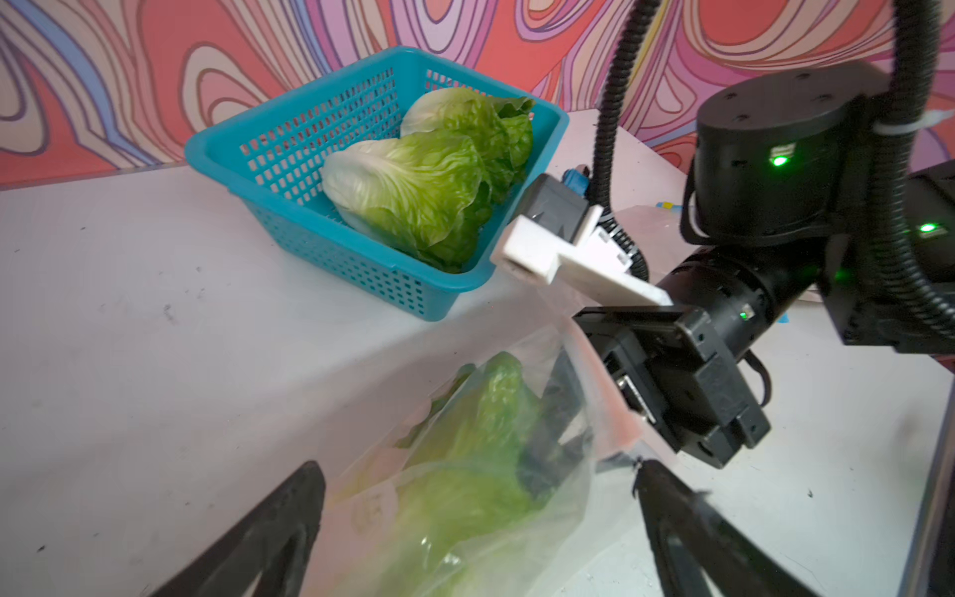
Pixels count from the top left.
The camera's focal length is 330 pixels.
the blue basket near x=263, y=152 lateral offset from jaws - Left 204 millimeters.
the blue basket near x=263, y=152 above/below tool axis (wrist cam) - Up 57 millimeters.
